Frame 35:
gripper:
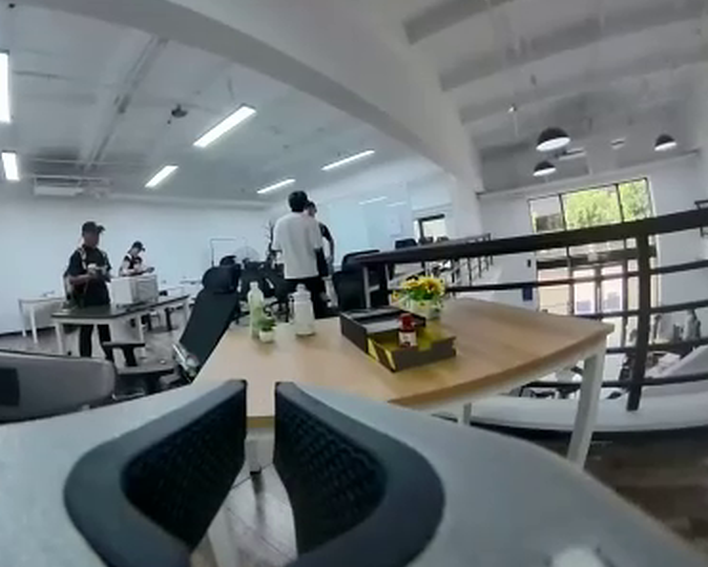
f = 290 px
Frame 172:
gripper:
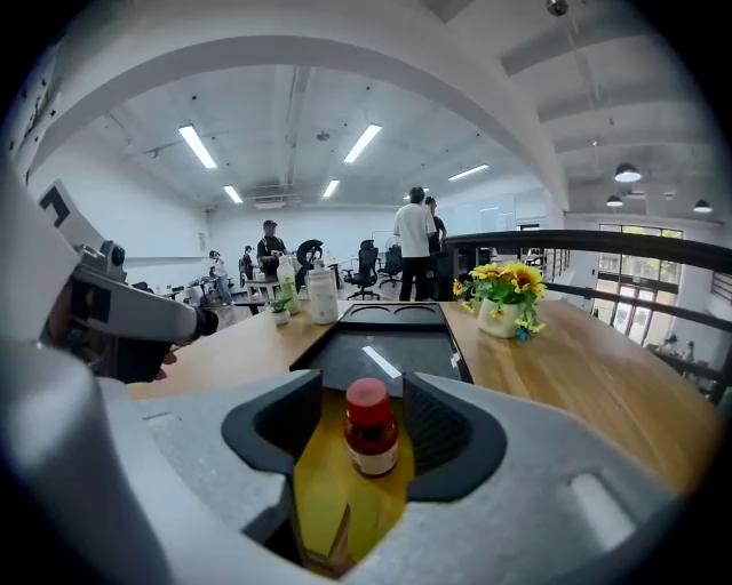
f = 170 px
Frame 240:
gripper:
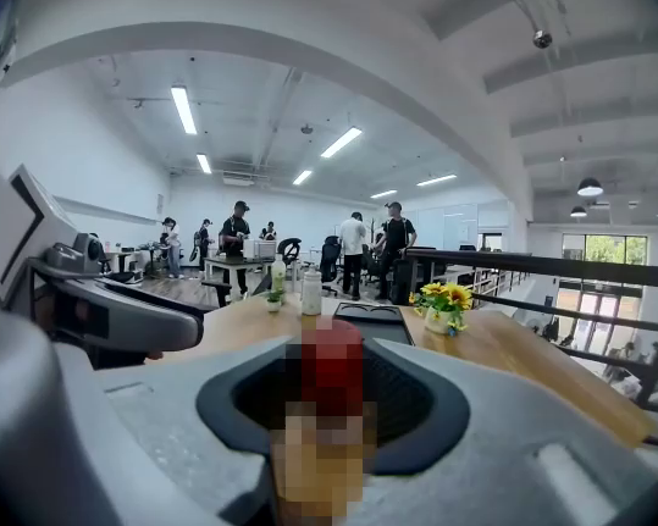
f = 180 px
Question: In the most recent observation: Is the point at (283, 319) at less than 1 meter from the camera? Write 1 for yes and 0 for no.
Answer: 1

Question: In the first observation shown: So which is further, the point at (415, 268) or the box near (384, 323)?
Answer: point at (415, 268)

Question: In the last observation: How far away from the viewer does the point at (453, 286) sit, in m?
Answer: 0.54

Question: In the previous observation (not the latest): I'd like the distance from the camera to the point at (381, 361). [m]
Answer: 0.22

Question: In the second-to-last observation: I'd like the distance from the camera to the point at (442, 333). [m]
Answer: 0.26

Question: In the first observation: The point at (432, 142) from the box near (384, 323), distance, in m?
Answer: 3.19

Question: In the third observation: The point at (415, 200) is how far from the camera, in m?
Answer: 5.40

